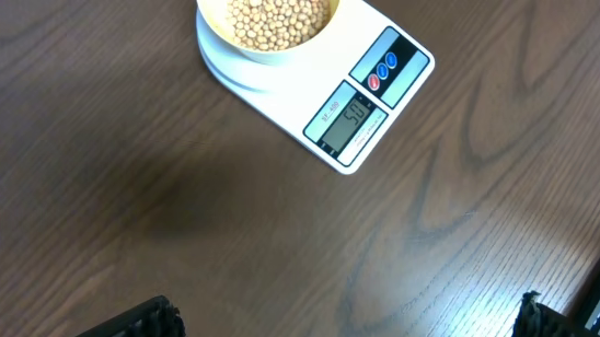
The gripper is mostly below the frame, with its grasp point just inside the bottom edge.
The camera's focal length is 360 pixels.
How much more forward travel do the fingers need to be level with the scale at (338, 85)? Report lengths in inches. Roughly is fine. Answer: 11 in
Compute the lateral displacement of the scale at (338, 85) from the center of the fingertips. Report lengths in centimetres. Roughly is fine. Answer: Left 1 cm
